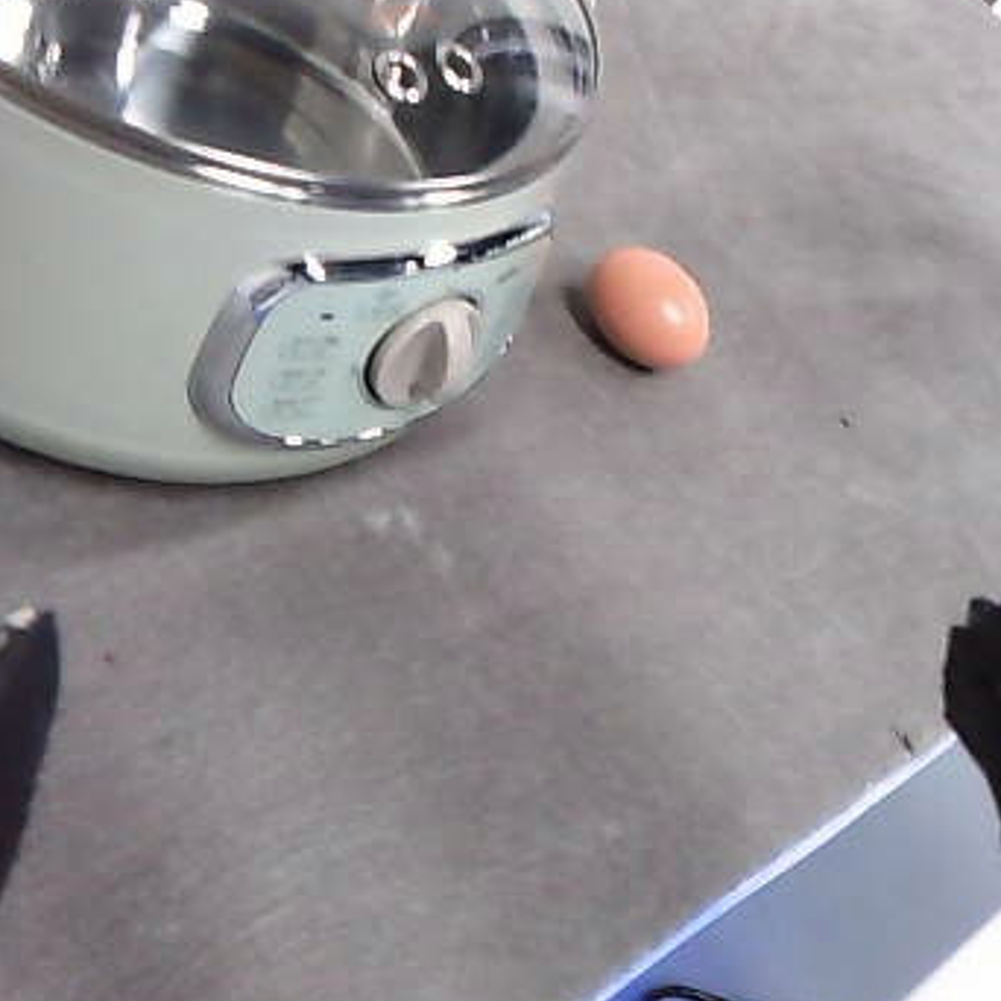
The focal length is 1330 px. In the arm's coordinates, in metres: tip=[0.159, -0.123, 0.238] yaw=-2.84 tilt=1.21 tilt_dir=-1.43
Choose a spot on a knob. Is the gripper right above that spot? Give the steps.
Knob: at (420, 364)
Going straight down, the gripper lands: below the image
Gap right in the image ≈ 0.034 m
Gap up in the image ≈ 0.213 m
Image right, in the arm's axes = (cos(yaw), sin(yaw)) = (cos(-2.84), sin(-2.84)) = (-0.955, -0.297)
Image up, in the arm's axes = (-sin(yaw), cos(yaw)) = (0.297, -0.955)
Move = gap right · image right + gap up · image up = 0.034 · (-0.955, -0.297) + 0.213 · (0.297, -0.955) = (0.031, -0.214) m
Target = tip + move = (0.159, -0.123) + (0.031, -0.214) = (0.190, -0.337) m
Length of the move = √(0.031² + (-0.214)²) = 0.216 m
Lined up (within 0.02 m)? 0.216 ≥ 0.02, so no
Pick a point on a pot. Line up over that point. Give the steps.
Pot: at (153, 203)
Going straight down, the gripper lands: below the image
Gap right in the image ≈ -0.050 m
Gap up in the image ≈ 0.188 m
Image right, in the arm's axes = (cos(yaw), sin(yaw)) = (cos(-2.84), sin(-2.84)) = (-0.955, -0.297)
Image up, in the arm's axes = (-sin(yaw), cos(yaw)) = (0.297, -0.955)
Move = gap right · image right + gap up · image up = -0.050 · (-0.955, -0.297) + 0.188 · (0.297, -0.955) = (0.104, -0.165) m
Target = tip + move = (0.159, -0.123) + (0.104, -0.165) = (0.263, -0.288) m
Length of the move = √(0.104² + (-0.165)²) = 0.195 m
Lined up to begin with (within 0.02 m)? 0.195 ≥ 0.02, so no
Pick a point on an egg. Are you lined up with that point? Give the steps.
Egg: at (648, 305)
Going straight down, the gripper lands: below the image
Gap right in the image ≈ 0.144 m
Gap up in the image ≈ 0.343 m
Image right, in the arm's axes = (cos(yaw), sin(yaw)) = (cos(-2.84), sin(-2.84)) = (-0.955, -0.297)
Image up, in the arm's axes = (-sin(yaw), cos(yaw)) = (0.297, -0.955)
Move = gap right · image right + gap up · image up = 0.144 · (-0.955, -0.297) + 0.343 · (0.297, -0.955) = (-0.036, -0.370) m
Target = tip + move = (0.159, -0.123) + (-0.036, -0.370) = (0.123, -0.493) m
Length of the move = √((-0.036)² + (-0.370)²) = 0.372 m
Lined up (within 0.02 m)? 0.372 ≥ 0.02, so no
